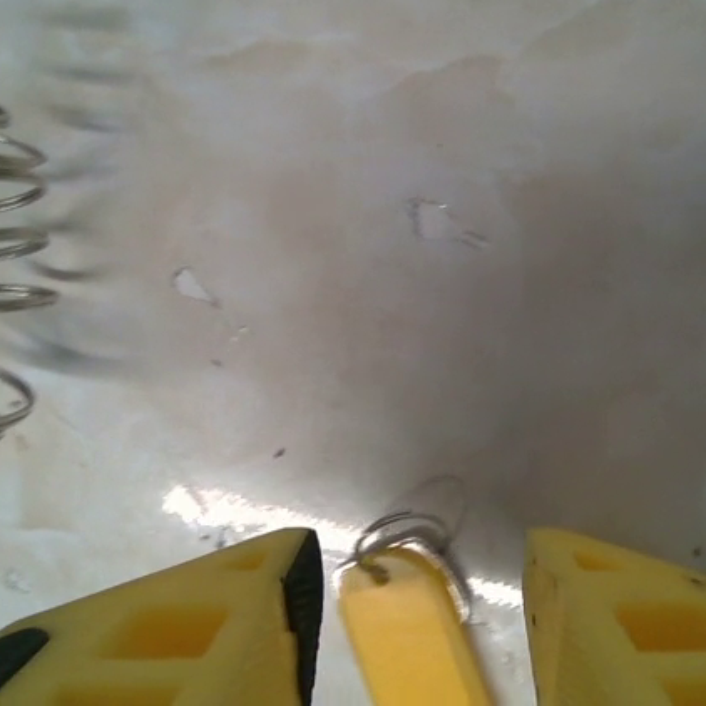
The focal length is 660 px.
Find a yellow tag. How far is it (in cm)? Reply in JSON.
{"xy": [404, 623], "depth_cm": 12.3}
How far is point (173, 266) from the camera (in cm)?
13.4
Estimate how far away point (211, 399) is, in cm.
13.3
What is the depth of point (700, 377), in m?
0.112
